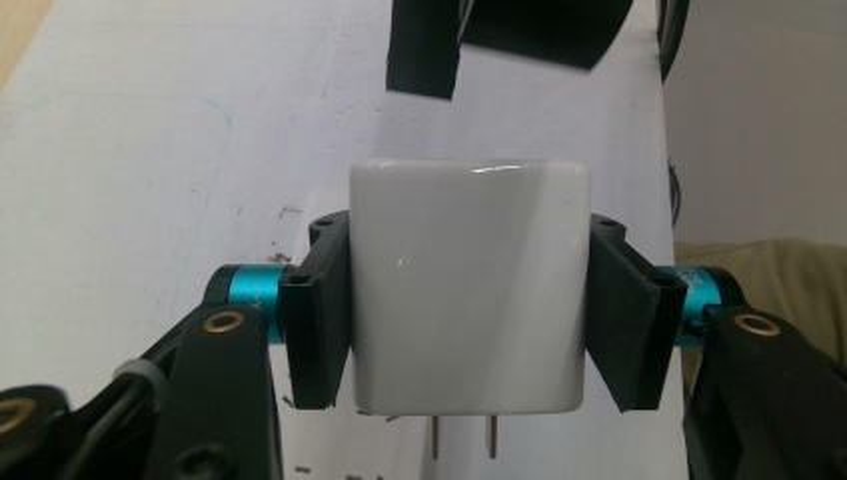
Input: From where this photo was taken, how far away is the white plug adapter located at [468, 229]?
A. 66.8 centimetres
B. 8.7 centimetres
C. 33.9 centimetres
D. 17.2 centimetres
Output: B
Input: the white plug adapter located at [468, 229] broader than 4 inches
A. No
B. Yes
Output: A
